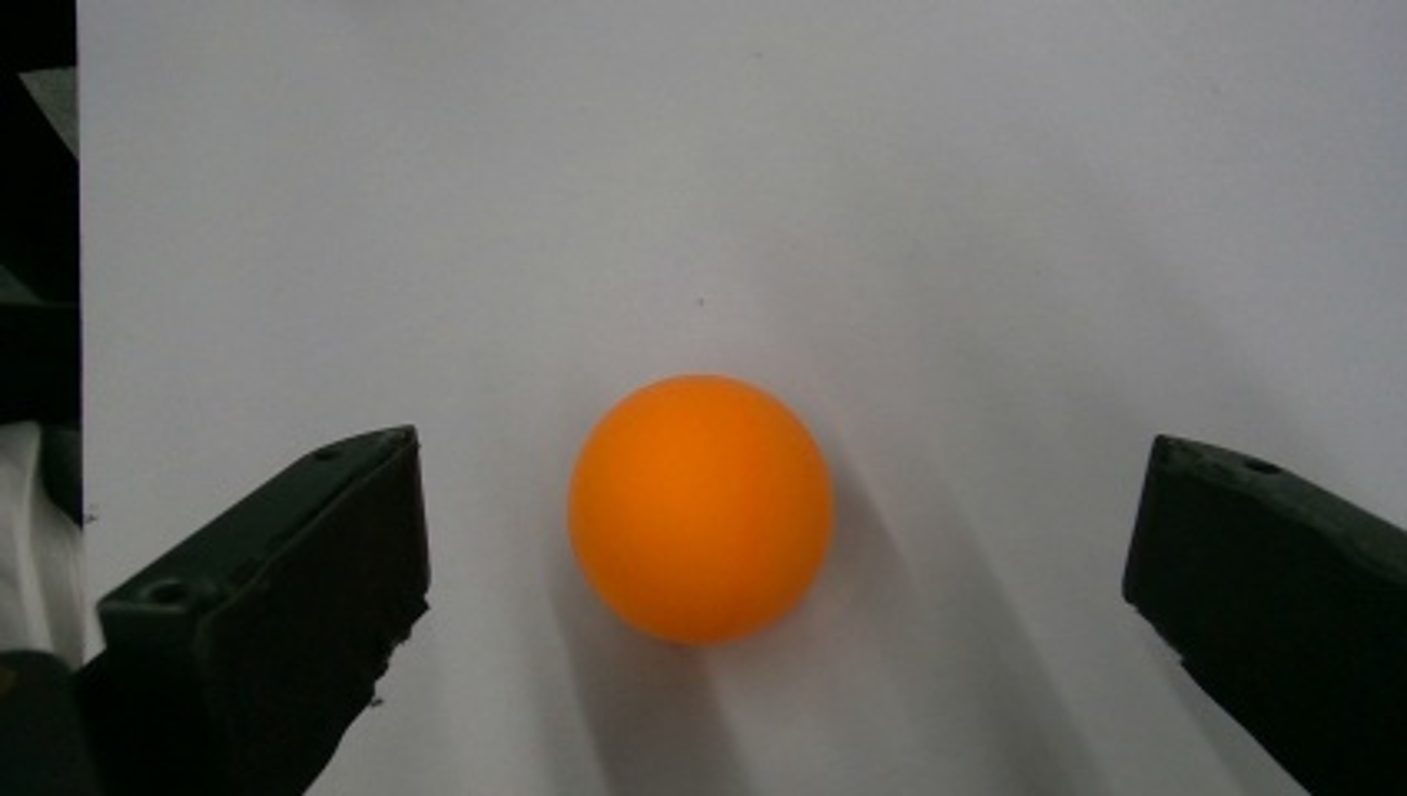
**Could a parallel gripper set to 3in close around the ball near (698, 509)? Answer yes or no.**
Yes

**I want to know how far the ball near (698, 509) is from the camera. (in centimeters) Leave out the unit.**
9.6

